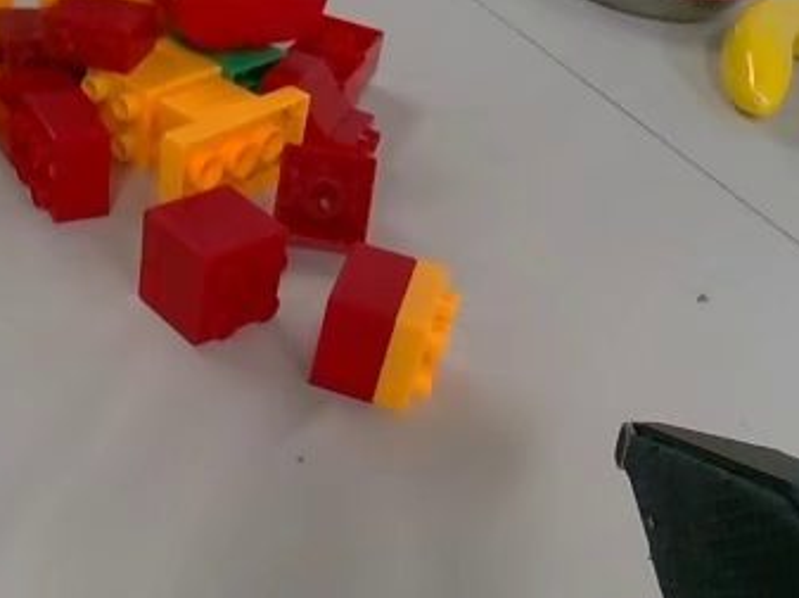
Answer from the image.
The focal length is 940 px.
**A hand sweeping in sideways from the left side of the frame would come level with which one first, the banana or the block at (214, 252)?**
the block

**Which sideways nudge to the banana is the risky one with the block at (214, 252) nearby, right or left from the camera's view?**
left

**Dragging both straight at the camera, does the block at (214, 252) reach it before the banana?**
yes

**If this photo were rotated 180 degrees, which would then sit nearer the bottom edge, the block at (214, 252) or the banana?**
the banana

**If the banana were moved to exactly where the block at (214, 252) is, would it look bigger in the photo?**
yes

